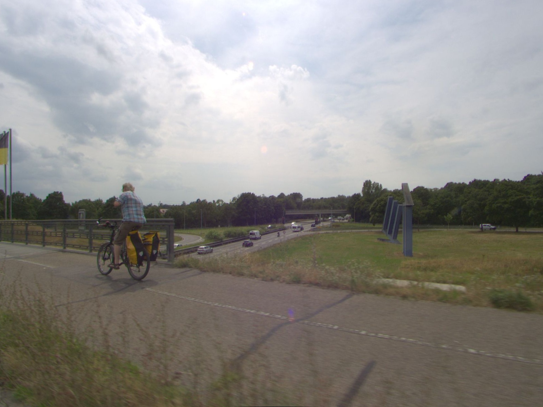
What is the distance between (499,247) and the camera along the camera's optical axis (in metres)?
65.5

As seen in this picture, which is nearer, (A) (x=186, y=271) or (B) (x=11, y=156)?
(A) (x=186, y=271)

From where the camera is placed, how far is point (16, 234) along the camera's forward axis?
16.3 metres

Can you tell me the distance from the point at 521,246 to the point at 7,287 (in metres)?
78.3

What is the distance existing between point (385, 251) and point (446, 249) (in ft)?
42.5

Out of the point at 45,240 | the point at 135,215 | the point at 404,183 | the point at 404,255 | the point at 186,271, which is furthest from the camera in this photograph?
the point at 404,183

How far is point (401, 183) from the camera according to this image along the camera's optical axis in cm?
7268

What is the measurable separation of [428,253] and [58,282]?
72.8m

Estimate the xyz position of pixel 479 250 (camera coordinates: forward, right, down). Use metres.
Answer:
(65.18, 40.83, 8.80)

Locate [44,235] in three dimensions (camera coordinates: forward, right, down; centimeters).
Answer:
(1377, -934, 125)

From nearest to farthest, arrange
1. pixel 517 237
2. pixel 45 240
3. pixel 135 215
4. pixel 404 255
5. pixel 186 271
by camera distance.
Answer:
pixel 135 215
pixel 186 271
pixel 45 240
pixel 404 255
pixel 517 237

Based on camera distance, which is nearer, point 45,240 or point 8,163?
point 45,240

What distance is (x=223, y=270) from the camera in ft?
24.0

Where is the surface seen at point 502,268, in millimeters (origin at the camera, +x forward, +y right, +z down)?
(34218, 23873, 6444)

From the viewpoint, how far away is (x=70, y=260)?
9.32 metres

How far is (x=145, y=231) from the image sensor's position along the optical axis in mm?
6702

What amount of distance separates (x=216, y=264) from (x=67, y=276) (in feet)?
10.6

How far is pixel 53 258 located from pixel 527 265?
39.8 m

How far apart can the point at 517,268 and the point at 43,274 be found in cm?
4053

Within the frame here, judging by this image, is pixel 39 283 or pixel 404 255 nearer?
pixel 39 283

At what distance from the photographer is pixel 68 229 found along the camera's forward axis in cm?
1222

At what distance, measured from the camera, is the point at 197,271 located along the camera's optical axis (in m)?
7.38

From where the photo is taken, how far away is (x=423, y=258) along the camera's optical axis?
60.8 meters
